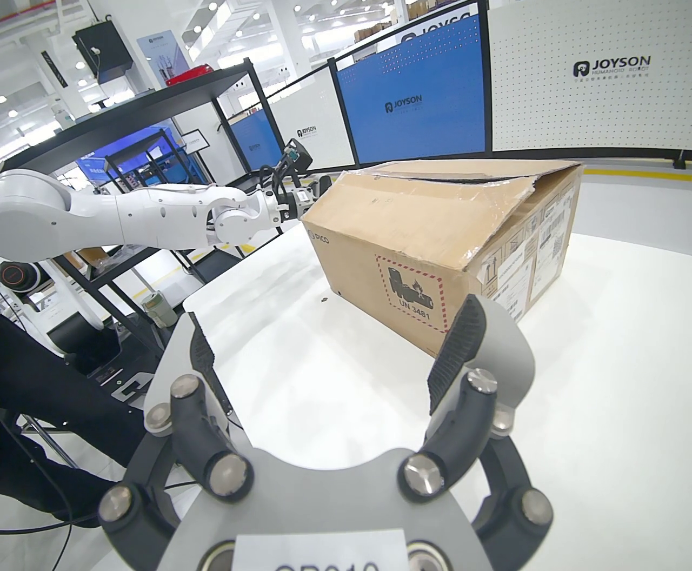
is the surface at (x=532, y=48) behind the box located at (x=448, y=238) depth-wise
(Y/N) Y
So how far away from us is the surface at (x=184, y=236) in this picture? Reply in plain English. Looking through the camera, the surface at (x=184, y=236) is about 47.5 centimeters away.
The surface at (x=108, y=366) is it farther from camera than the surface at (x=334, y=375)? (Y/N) Y
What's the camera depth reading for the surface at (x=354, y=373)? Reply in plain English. The surface at (x=354, y=373) is at a depth of 37.4 centimeters.
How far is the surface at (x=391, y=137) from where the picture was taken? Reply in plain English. The scene depth at the surface at (x=391, y=137) is 251.1 centimeters.
